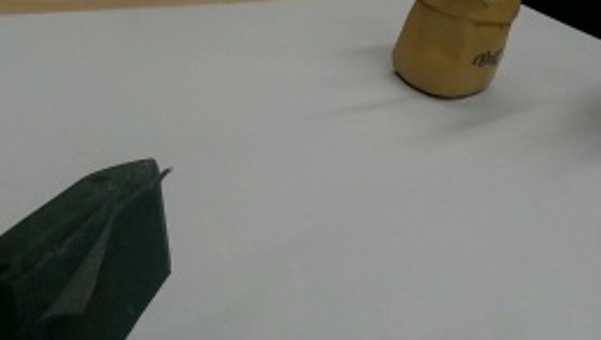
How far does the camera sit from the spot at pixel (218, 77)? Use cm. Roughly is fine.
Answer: 34 centimeters
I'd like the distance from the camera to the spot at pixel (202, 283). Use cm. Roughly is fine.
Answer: 20 centimeters
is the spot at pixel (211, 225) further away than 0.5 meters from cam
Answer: Nope
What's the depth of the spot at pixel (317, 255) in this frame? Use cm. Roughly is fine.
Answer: 22 centimeters
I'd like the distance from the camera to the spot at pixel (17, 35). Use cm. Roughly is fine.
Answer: 35 centimeters
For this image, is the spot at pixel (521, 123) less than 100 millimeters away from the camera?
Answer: Nope
